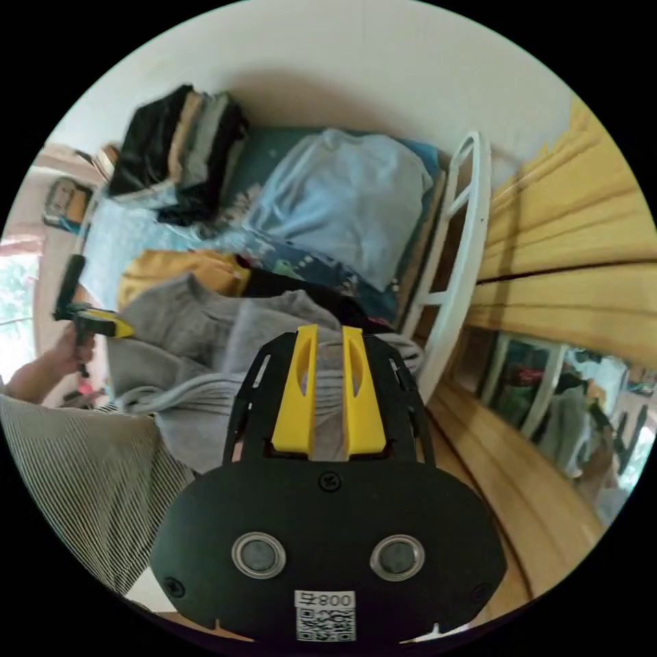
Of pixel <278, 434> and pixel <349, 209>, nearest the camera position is pixel <278, 434>.
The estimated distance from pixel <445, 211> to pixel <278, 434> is 28.9 inches.
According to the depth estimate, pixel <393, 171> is 15.7 inches from the camera.
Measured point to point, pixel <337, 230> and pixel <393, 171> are 10.0 inches apart.
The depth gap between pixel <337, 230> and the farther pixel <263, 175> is 5.1 inches.
